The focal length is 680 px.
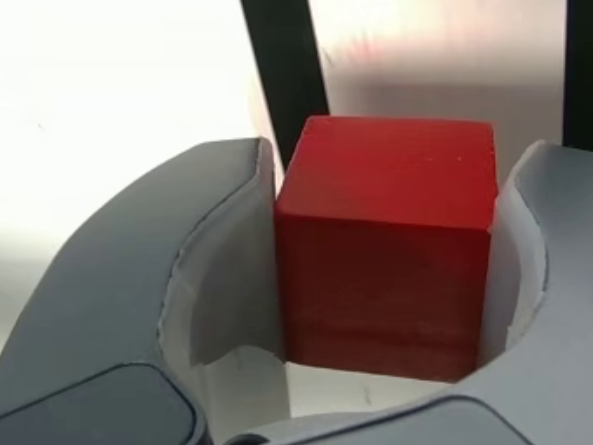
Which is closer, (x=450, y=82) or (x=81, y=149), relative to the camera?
(x=450, y=82)

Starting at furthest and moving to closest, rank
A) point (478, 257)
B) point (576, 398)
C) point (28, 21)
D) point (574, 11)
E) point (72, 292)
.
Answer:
1. point (28, 21)
2. point (574, 11)
3. point (478, 257)
4. point (72, 292)
5. point (576, 398)

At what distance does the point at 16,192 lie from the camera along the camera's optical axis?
0.237 metres

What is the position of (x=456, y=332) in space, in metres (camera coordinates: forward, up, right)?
(0.120, -0.019, 0.028)

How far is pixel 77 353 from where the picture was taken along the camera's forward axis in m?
0.077

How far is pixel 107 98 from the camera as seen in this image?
0.204 meters

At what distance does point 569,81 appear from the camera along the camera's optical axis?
17.3cm

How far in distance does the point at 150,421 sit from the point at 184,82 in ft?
0.463

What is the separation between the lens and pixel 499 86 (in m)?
0.178

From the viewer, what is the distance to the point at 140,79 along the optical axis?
197 mm

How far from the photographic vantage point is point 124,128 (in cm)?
21.0

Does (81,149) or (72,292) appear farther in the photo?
(81,149)

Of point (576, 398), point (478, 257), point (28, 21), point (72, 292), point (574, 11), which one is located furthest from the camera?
point (28, 21)

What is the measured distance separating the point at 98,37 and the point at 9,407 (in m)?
0.142

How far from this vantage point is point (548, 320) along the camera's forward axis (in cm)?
7.2

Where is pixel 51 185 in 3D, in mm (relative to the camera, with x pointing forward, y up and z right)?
(231, 13, -84)

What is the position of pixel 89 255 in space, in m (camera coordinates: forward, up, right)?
(0.092, -0.004, -0.028)

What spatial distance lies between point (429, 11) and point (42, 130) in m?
0.127

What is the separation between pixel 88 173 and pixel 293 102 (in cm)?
7.8

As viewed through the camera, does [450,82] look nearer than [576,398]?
No

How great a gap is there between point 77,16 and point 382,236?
122 millimetres

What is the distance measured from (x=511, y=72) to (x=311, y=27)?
0.053 m

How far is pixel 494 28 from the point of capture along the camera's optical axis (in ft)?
0.554
